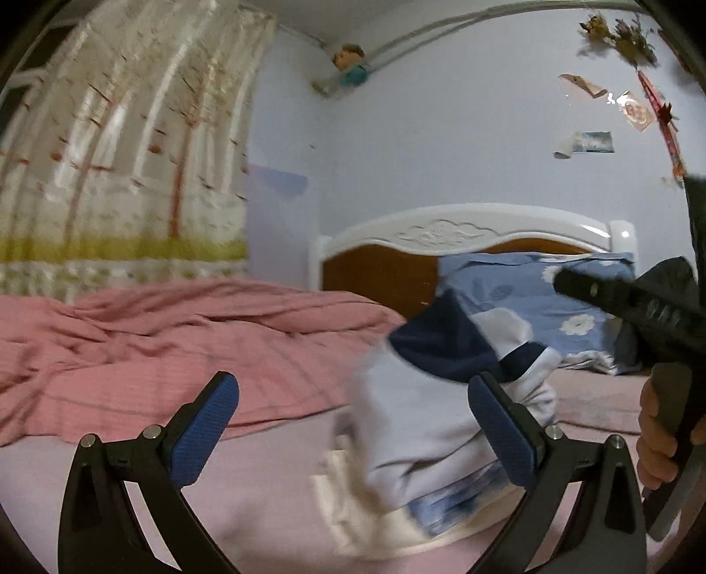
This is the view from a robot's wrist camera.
Using depth, how far is the surface at <478, 204> from the pale pink sheet located at <265, 495>? A rough figure will do.
Answer: 104 cm
Where along the depth axis is the surface at <478, 204>, counting from the camera? A rough figure will do.
Answer: 89 cm
In terms of distance to the camera, which is greater: the surface at <445, 493> or the pale pink sheet located at <265, 495>?
Answer: The pale pink sheet located at <265, 495>
In terms of distance from the camera, by what margin does the surface at <304, 205> exceed the surface at <409, 270>? A rough figure will do.
Answer: 38 cm
